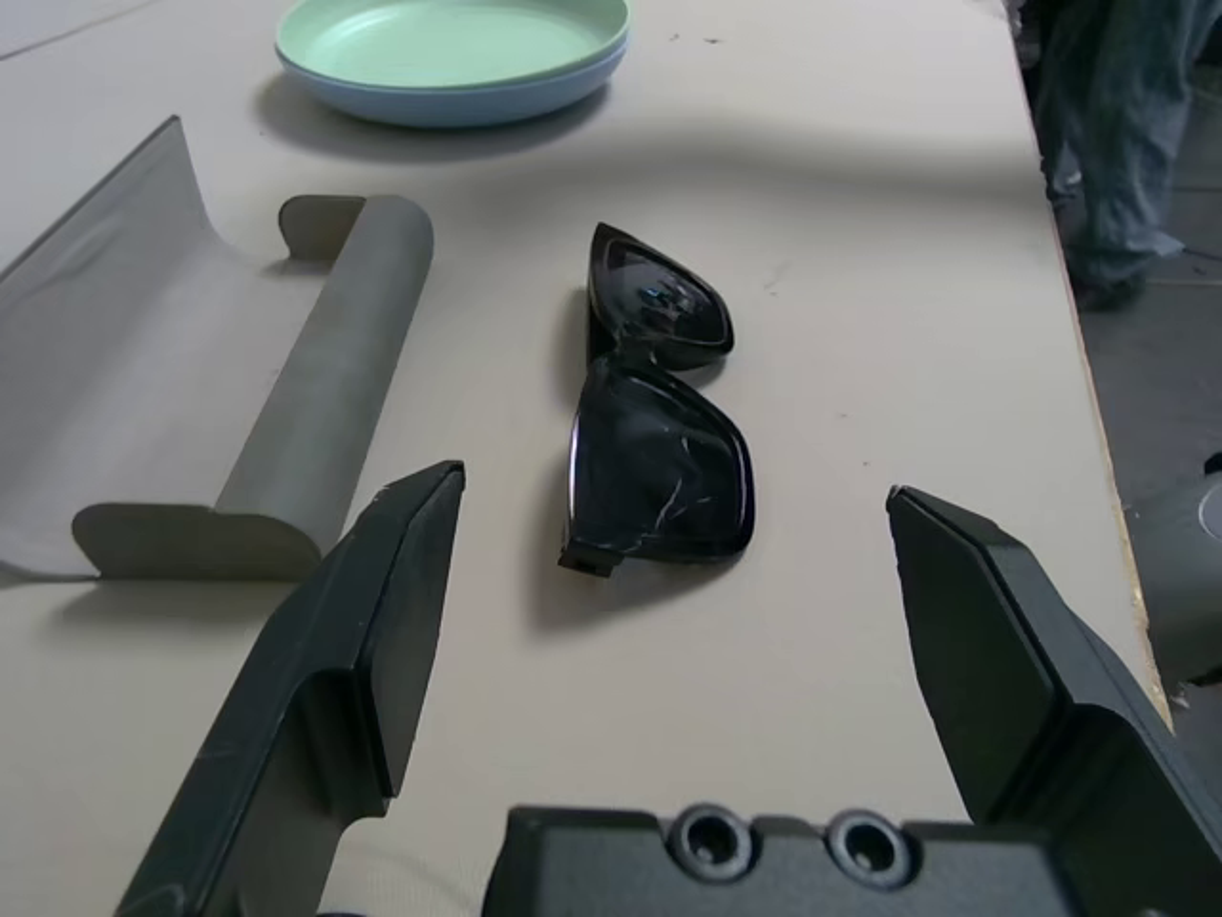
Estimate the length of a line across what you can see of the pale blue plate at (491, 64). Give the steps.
True size ≈ 16.4 cm
Edges: (283, 64), (617, 64)
Size in pixels = 617 - 283 = 334 px
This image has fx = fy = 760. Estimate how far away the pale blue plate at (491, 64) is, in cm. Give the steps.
Distance = focal length * true size / size in pixels = 760 * 16.4 / 334 = 37.3 cm
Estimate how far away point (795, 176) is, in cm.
35.5
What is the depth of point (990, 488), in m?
0.210
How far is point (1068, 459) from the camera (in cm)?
21.7
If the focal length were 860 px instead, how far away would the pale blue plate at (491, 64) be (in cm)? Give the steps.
Distance = focal length * true size / size in pixels = 860 * 16.4 / 334 = 42.2 cm
